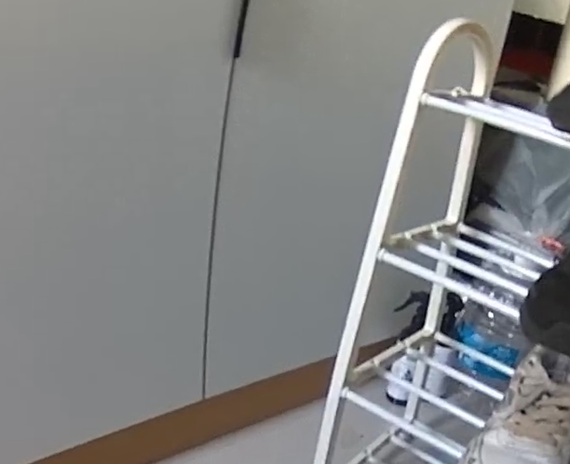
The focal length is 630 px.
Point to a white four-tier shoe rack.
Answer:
(446, 92)

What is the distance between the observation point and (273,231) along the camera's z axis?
82.0 centimetres

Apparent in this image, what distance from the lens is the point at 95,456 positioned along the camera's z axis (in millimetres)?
760

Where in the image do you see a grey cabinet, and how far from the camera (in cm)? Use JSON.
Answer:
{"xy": [26, 184], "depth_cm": 58.9}

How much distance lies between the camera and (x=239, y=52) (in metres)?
0.687

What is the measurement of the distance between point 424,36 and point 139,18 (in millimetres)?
420

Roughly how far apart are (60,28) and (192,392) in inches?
20.09

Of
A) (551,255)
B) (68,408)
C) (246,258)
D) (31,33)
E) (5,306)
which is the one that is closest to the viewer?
(31,33)

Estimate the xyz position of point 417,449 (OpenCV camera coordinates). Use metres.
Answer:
(0.205, 0.338, 0.915)

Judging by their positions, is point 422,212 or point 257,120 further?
point 422,212

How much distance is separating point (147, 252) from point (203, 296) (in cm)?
10.9

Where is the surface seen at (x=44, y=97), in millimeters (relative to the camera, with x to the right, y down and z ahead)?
(-235, -141, 569)

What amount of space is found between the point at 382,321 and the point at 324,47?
19.22 inches

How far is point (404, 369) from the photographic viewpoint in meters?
1.007

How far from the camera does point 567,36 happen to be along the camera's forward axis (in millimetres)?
1084

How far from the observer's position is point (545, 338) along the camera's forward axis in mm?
457

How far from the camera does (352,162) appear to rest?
0.860 m

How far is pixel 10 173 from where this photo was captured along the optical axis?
22.55 inches

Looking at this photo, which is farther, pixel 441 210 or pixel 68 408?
pixel 441 210
